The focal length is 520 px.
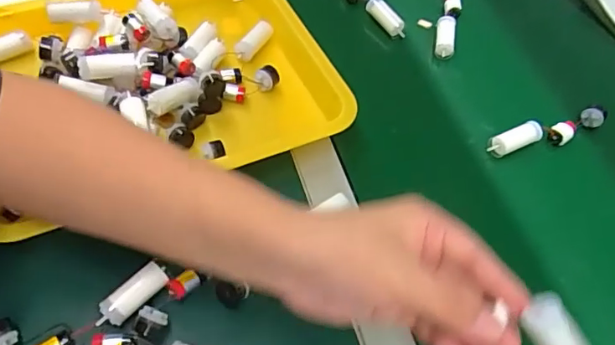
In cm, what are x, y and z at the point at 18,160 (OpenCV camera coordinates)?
(-18.6, -0.8, 33.3)

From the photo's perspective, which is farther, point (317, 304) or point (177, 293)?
point (177, 293)

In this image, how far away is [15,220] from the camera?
0.39 m

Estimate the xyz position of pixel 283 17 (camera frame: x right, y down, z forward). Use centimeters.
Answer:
(-2.6, -17.0, 56.7)

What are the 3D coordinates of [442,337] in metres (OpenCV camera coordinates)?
(0.078, 0.095, 0.299)

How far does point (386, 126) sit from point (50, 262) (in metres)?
0.41

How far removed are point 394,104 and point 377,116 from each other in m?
0.03

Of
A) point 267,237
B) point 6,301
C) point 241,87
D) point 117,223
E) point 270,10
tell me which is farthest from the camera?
point 270,10

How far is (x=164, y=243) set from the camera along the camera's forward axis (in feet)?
1.06

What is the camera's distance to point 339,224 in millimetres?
296

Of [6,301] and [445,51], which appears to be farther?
[445,51]

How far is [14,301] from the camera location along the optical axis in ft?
1.20

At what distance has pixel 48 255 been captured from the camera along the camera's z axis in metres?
0.38

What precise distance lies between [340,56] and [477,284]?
43.0 centimetres

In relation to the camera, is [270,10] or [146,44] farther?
[270,10]

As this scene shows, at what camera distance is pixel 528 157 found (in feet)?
1.71

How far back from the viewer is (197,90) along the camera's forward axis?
47.5 cm

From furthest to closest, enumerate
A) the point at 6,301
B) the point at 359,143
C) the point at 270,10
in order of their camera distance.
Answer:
the point at 359,143 → the point at 270,10 → the point at 6,301

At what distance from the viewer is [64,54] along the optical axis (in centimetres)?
48.1

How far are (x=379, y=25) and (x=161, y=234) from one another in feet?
1.33

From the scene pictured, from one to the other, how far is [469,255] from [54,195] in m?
0.27

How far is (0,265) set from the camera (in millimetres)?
370

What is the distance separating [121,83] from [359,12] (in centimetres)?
30.2
